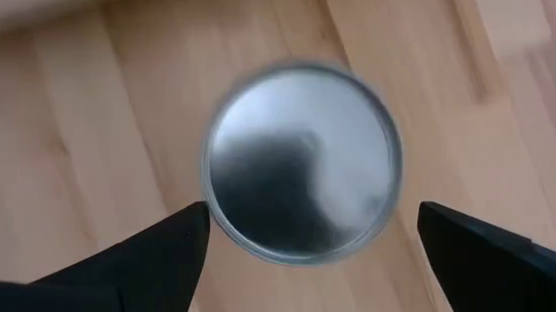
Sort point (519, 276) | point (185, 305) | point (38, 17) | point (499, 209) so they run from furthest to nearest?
point (499, 209), point (38, 17), point (185, 305), point (519, 276)

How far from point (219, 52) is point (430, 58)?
13.6cm

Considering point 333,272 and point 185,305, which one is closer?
point 185,305

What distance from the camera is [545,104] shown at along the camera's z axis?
206 mm

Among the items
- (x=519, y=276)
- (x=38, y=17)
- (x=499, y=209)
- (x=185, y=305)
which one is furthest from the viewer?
(x=499, y=209)

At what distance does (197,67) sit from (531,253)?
7.56 inches

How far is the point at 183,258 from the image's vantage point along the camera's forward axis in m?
0.09

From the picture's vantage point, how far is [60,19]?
0.21 metres

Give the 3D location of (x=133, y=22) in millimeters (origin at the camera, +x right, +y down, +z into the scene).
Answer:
(-92, -85, 210)

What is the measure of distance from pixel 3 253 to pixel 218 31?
192mm

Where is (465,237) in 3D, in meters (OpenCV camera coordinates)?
(0.048, 0.021, 0.081)

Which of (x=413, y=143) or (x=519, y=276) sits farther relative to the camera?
(x=413, y=143)

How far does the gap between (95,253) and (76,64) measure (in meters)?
0.12

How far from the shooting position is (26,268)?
20.4 centimetres

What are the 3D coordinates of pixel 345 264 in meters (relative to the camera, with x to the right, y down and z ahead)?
(0.042, 0.068, 0.203)

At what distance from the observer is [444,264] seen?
3.58 inches

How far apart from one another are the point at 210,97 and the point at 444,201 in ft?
0.53

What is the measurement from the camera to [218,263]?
203 mm

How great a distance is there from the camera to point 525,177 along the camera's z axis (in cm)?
20.4

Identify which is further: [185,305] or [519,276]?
[185,305]

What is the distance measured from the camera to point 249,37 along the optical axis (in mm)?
209

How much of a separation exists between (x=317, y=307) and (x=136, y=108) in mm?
169

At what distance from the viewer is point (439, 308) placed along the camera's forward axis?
201 millimetres
